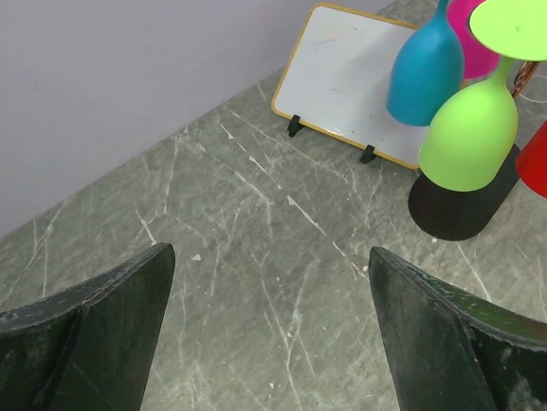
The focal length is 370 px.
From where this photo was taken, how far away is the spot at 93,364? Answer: 90 millimetres.
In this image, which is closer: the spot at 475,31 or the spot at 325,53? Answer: The spot at 475,31.
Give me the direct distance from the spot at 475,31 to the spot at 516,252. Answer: 372 millimetres.
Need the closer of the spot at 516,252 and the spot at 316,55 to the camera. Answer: The spot at 516,252.
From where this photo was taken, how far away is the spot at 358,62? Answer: 634 millimetres.
